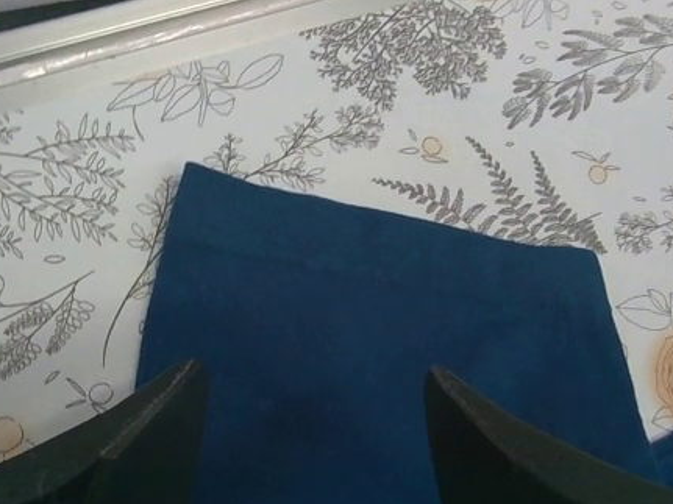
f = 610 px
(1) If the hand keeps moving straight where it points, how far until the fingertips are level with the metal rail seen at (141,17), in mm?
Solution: The gripper's remaining advance to be level with the metal rail seen at (141,17) is 129 millimeters.
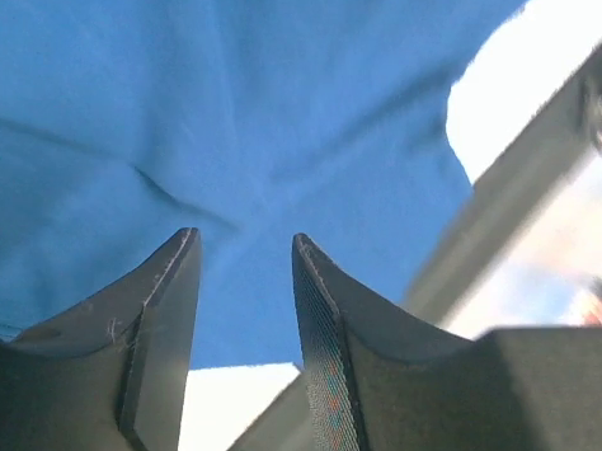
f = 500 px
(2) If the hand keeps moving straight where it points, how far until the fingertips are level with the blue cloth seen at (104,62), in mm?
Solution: The gripper's remaining advance to be level with the blue cloth seen at (104,62) is 59 millimeters.
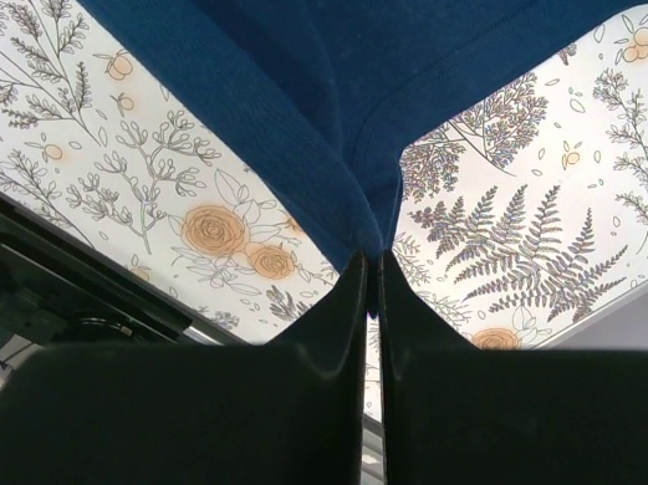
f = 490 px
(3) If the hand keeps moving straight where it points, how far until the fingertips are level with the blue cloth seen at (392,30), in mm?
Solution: The gripper's remaining advance to be level with the blue cloth seen at (392,30) is 131 millimeters.
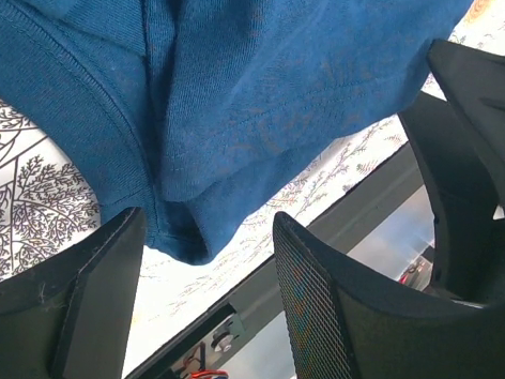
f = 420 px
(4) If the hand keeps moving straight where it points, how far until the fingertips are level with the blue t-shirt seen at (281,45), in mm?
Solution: The gripper's remaining advance to be level with the blue t-shirt seen at (281,45) is 46 millimeters.
